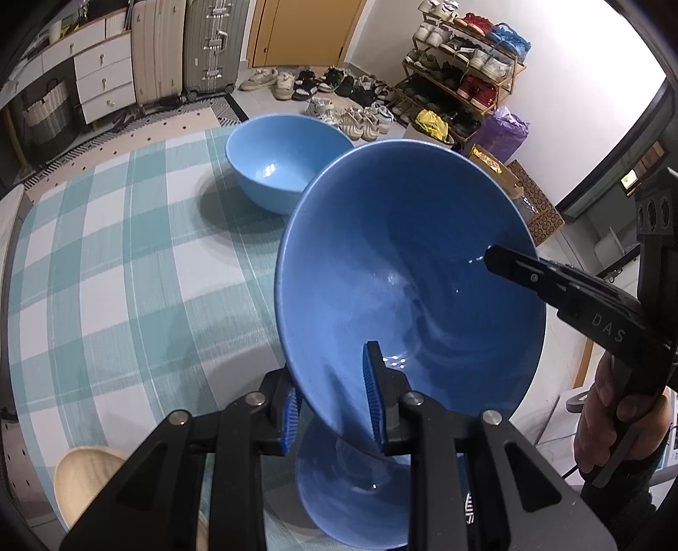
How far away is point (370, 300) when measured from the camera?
6.70 inches

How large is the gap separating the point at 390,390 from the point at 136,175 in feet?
1.50

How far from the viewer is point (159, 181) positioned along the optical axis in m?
0.31

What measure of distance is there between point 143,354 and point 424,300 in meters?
0.28

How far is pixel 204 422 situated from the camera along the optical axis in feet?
0.22

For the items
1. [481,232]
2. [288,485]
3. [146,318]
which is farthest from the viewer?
[146,318]

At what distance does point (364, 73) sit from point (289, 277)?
246.2 cm

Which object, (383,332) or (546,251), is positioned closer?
(383,332)

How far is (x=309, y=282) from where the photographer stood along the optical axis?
0.13 meters

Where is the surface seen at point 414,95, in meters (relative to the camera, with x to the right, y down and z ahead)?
(0.490, -1.185, 1.294)

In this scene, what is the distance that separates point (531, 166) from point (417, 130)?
0.82 m

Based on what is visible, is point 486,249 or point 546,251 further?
point 546,251

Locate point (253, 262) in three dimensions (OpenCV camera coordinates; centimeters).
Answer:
(-10.0, -2.4, 29.9)

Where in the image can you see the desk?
(106, 263)

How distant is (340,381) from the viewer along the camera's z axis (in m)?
0.12

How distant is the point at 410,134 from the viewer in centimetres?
102.6

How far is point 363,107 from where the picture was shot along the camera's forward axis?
1468mm

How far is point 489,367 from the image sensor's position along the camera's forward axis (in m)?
0.15
